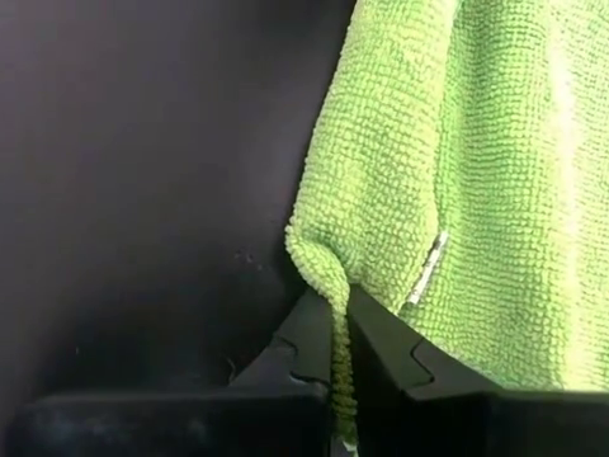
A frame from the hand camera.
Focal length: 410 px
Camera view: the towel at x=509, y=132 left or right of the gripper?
Right.
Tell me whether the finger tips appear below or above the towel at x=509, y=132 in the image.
Below.
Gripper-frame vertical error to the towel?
Up 1.6 inches.
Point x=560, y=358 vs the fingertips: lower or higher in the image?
Lower.
